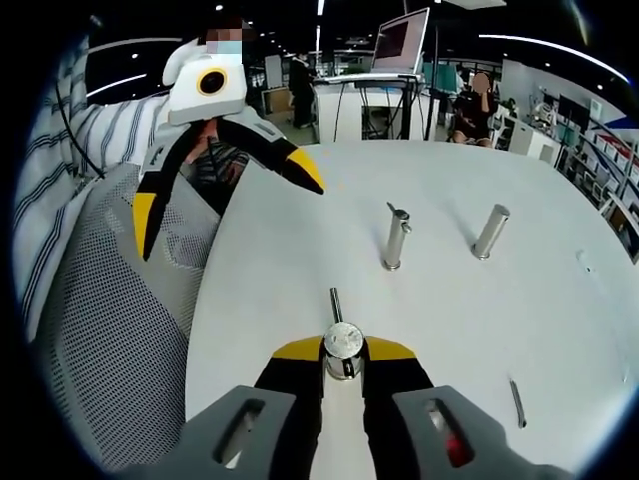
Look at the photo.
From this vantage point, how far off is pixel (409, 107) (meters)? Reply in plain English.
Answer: The range from the camera to pixel (409, 107) is 0.623 m.
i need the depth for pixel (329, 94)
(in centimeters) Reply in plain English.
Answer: Pixel (329, 94) has a depth from the camera of 155.2 cm.
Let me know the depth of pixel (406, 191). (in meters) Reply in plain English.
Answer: Pixel (406, 191) is at a depth of 0.298 m.
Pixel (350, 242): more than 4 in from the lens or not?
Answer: yep
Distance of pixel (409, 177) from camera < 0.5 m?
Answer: yep
